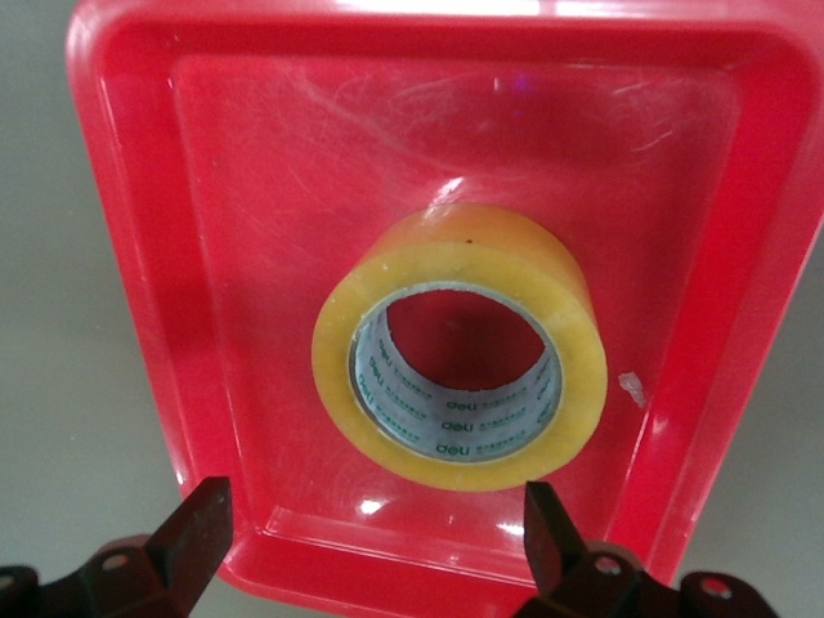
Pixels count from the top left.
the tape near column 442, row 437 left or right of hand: right
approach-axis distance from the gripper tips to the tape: 54 millimeters
